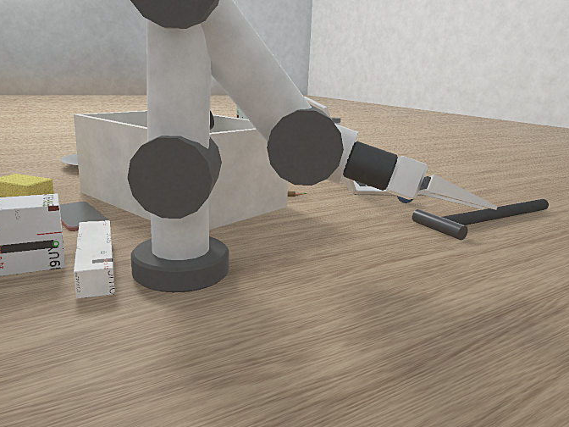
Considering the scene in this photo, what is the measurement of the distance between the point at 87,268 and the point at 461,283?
0.503 meters

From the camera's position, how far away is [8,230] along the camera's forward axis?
0.620 meters

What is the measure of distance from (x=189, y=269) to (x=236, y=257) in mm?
134

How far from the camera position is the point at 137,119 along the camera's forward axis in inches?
43.16

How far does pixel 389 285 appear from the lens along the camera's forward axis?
25.77 inches

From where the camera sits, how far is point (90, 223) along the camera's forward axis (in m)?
0.740

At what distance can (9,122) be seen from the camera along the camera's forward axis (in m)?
2.066

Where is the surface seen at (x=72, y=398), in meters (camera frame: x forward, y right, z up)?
(0.412, -0.186, -0.162)

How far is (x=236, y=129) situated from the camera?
3.396 ft

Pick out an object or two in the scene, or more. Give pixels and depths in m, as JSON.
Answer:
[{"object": "phone", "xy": [79, 214], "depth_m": 0.868}, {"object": "sponge", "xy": [19, 185], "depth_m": 0.934}]

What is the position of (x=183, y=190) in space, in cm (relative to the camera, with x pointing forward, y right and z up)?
(57.7, -12.4, 2.9)

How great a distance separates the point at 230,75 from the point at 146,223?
38.4 cm

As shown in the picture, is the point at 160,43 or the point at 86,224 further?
the point at 86,224

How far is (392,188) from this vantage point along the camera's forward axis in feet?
2.103

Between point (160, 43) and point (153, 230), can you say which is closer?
point (160, 43)

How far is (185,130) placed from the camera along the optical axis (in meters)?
0.575

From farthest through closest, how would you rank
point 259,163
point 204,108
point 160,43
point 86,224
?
point 259,163
point 86,224
point 204,108
point 160,43

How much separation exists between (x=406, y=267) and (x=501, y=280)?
133 millimetres
